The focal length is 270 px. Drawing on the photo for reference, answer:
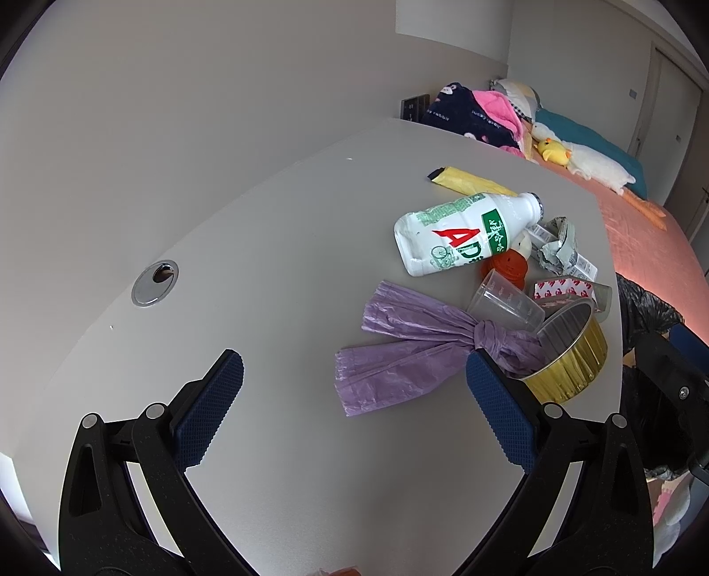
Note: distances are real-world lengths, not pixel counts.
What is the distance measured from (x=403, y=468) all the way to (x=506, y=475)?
0.074m

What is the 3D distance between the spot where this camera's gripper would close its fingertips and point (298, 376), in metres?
0.070

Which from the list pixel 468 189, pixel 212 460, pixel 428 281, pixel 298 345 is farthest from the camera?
pixel 468 189

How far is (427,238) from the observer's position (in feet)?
0.697

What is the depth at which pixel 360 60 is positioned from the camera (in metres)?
0.372

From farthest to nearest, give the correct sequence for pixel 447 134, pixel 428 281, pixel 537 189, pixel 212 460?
pixel 447 134 → pixel 537 189 → pixel 428 281 → pixel 212 460

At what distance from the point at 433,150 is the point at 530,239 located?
266 mm

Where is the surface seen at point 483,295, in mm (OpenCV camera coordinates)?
(92, 9, 182)

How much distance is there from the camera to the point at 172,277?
0.238 metres

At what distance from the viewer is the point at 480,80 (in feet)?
3.552

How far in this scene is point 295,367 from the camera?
7.25 inches

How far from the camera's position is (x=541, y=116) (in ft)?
4.341

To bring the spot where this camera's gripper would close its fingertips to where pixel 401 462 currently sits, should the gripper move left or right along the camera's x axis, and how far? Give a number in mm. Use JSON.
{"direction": "right", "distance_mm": 29}

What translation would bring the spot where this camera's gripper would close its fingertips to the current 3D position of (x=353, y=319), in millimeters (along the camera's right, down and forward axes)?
(-1, -6, 80)

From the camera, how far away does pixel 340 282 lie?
23.5 centimetres

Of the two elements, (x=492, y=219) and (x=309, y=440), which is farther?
(x=492, y=219)

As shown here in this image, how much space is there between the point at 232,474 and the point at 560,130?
214.6 cm

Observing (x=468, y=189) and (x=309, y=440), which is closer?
(x=309, y=440)

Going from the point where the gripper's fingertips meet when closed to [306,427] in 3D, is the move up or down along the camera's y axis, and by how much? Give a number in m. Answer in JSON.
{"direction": "down", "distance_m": 0.059}

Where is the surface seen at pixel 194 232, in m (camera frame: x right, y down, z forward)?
(-0.194, -0.060, 0.285)

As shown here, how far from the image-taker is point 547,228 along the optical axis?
0.948 ft

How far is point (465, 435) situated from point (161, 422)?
0.171m

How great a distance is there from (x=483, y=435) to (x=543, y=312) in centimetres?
10.4

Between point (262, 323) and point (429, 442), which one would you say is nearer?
point (429, 442)

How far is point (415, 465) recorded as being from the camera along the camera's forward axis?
0.139 m

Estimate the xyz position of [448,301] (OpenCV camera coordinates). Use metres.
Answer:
(0.077, 0.016, 0.220)

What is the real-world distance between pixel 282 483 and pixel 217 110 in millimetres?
355
